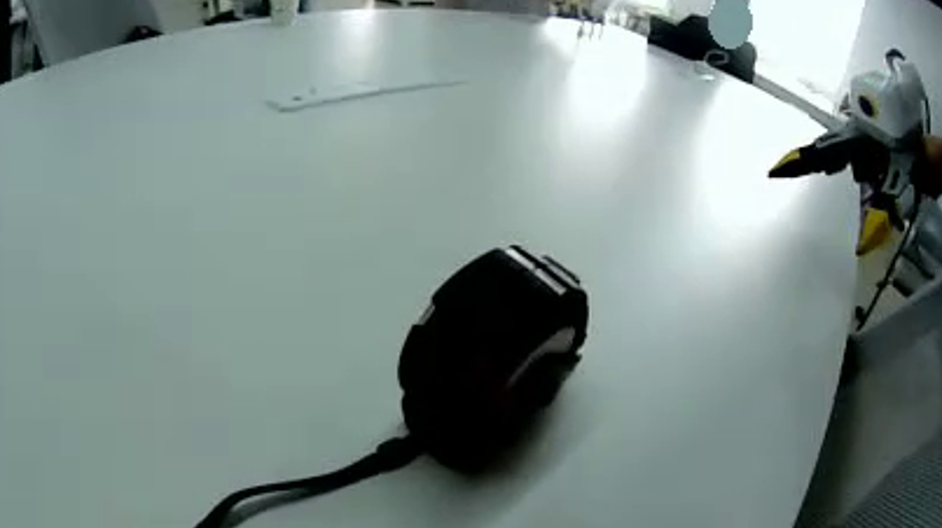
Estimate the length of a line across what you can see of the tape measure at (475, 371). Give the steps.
True size ≈ 9.8 cm
Endpoints: (424, 447), (552, 260)
Apparent size = √((552 − 424)² + (447 − 260)²) = 227 px
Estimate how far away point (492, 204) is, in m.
0.407
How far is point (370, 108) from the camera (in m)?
0.544
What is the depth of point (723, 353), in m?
0.312
